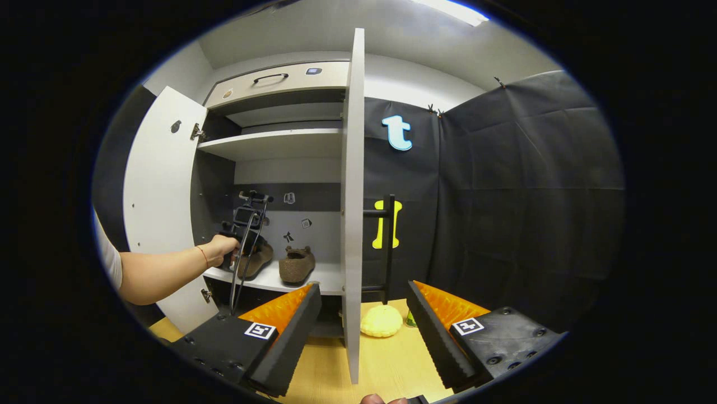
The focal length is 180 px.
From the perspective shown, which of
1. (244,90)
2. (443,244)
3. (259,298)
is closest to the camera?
(244,90)

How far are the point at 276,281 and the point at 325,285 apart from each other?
14.2cm

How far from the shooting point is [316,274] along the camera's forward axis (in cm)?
51.5

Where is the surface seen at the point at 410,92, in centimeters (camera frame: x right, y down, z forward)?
(40.0, -101.8, 111.2)

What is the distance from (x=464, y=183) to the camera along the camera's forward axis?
2.951ft

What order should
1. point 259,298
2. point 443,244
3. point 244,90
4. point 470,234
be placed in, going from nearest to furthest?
point 244,90, point 259,298, point 470,234, point 443,244

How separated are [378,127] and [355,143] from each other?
41.11 inches

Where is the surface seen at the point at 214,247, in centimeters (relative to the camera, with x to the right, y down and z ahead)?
(-32.8, 10.6, 29.7)

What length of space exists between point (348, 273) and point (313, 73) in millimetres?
561

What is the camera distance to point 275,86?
0.356 m

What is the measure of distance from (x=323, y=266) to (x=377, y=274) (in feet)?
1.940

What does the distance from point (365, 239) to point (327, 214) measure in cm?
42.9

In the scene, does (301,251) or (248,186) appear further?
(248,186)

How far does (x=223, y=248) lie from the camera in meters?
0.316

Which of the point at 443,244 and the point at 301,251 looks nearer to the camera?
the point at 301,251

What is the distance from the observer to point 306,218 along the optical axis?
68.9cm

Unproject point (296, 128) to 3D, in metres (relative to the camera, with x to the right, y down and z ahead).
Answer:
(-0.255, -0.358, 0.630)

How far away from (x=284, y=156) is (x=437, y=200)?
96.9 centimetres

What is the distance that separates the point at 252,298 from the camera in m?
0.545

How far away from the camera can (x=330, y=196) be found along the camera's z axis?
0.697 m

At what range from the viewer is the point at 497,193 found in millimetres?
669

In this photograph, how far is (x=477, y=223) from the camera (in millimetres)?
791

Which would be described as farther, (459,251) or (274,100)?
(459,251)
